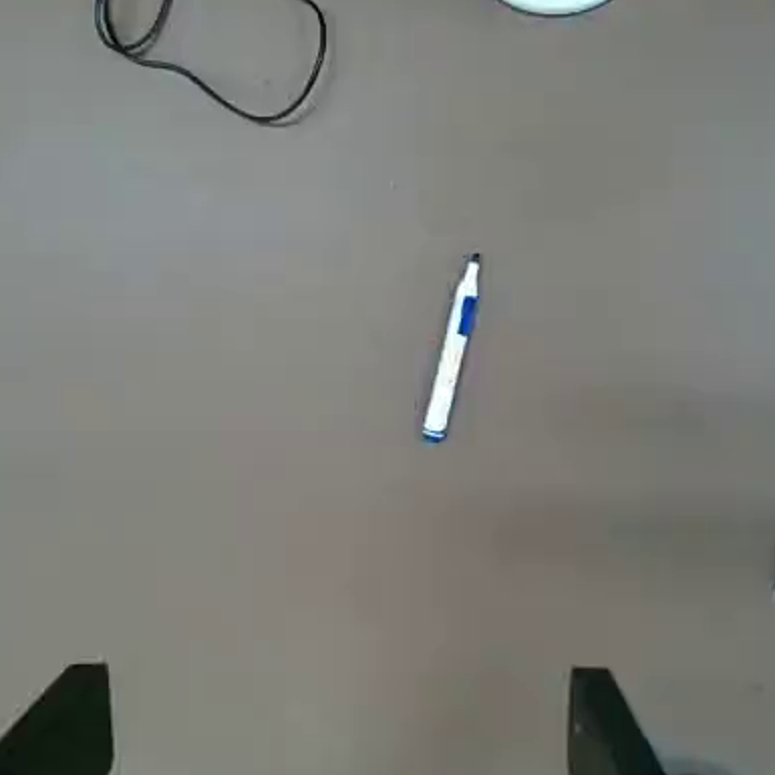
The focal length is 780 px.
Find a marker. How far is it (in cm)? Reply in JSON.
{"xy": [466, 294], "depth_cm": 55.3}
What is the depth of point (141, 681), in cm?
62.3
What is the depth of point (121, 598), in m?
0.61
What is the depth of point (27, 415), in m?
0.59
